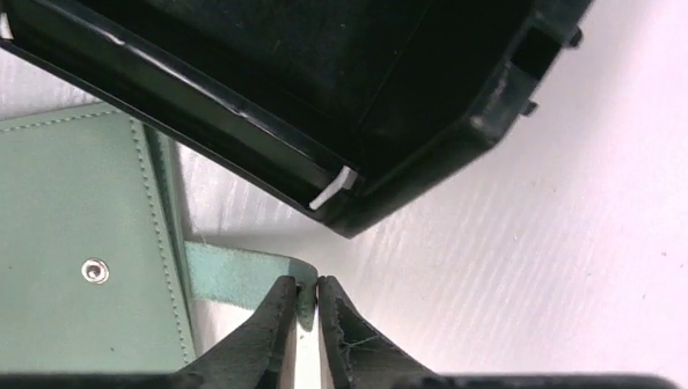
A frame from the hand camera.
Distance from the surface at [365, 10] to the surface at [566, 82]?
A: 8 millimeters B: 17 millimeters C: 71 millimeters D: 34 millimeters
C
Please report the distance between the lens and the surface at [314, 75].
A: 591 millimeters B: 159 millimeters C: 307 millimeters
B
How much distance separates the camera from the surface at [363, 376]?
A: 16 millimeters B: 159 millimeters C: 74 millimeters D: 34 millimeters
C
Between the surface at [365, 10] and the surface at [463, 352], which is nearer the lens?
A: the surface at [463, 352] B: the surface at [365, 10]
B
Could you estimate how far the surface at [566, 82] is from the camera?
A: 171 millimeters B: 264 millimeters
A
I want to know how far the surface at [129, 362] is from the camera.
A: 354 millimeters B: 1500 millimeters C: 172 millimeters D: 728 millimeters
C
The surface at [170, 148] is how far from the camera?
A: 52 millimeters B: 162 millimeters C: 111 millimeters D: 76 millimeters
B
